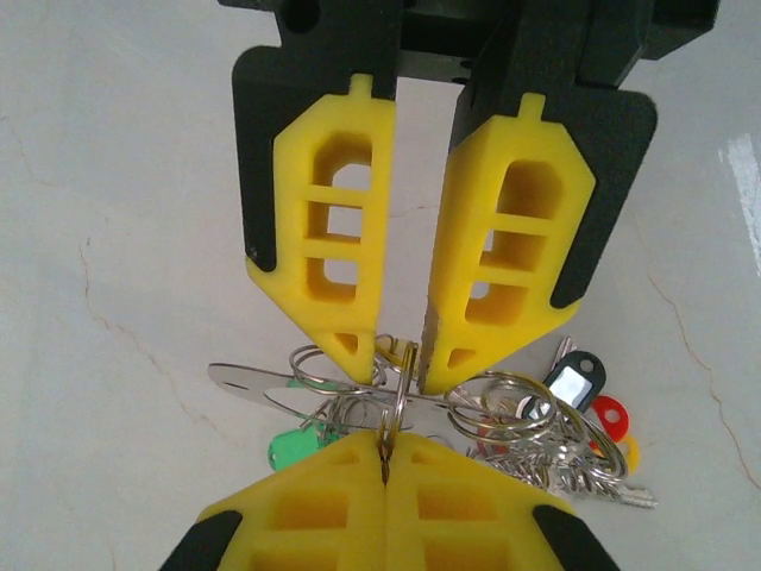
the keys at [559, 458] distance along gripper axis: 8 centimeters
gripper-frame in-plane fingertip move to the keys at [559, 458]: Right by 7 centimeters / down by 8 centimeters
